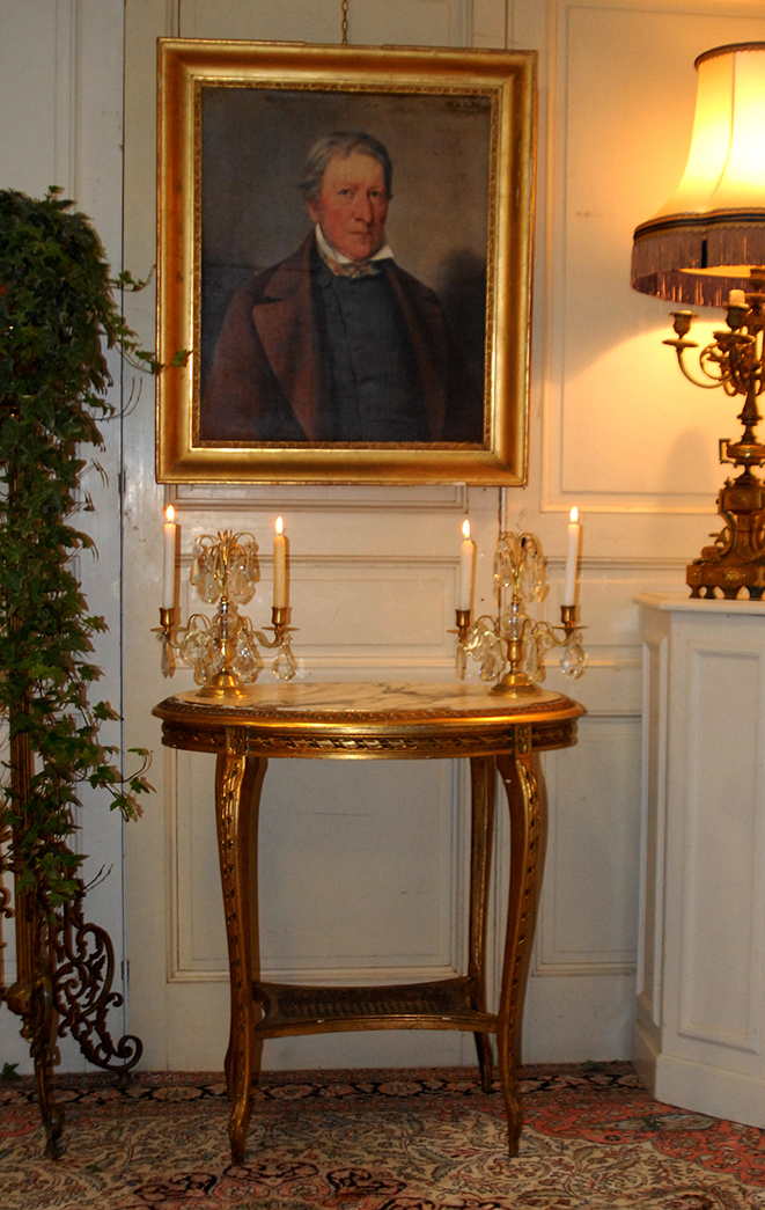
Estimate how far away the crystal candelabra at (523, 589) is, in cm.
246.9
